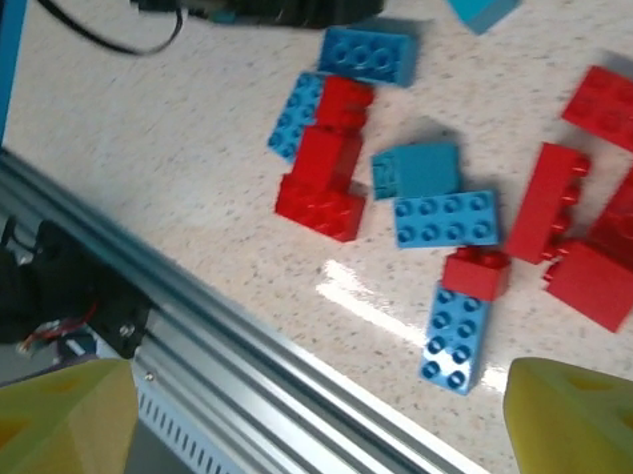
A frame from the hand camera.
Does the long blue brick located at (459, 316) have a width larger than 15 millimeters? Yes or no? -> Yes.
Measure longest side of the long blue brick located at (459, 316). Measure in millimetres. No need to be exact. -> 59 millimeters.
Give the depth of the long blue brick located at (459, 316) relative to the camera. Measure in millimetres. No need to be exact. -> 313 millimeters.
